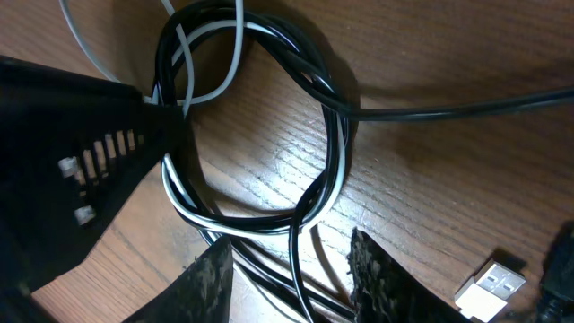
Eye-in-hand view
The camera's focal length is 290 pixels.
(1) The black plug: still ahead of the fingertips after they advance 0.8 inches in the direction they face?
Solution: no
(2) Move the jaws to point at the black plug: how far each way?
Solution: right 4.1 inches, down 0.7 inches
